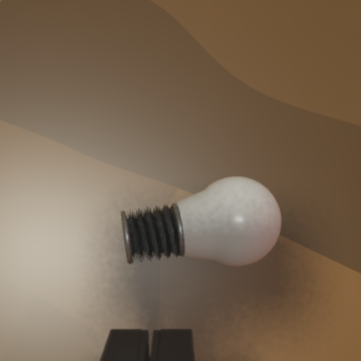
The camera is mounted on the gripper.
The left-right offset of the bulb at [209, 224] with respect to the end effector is 0.013m right.
